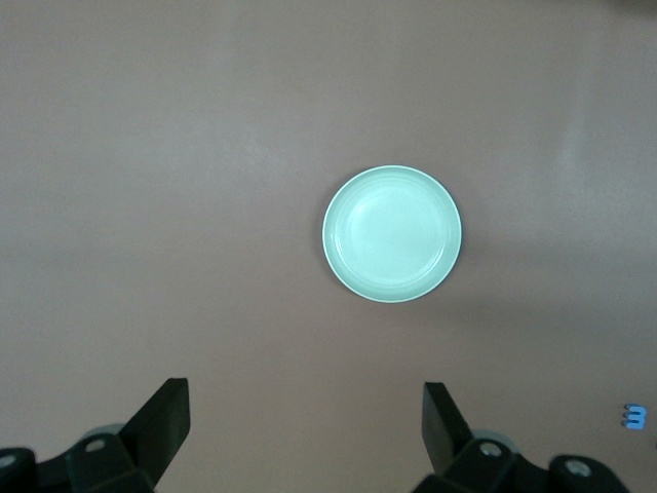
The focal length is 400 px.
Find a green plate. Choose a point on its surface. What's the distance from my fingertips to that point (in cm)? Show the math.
Where the fingertips would meet: pixel (306, 401), depth ~ 16.4 cm
Green plate: pixel (391, 233), depth ~ 59.9 cm
Ahead = object depth - fingertip depth = 59.9 - 16.4 = 43.5 cm
Right of the fingertips ~ 10.0 cm
Down from the fingertips ~ -8.8 cm
Total distance = sqrt(ahead**2 + right**2 + down**2) = sqrt(43.5**2 + 10.0**2 + (-8.8)**2) = 45.5 cm
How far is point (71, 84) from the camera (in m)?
0.607
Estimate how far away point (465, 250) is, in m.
0.599
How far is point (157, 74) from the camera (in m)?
0.596
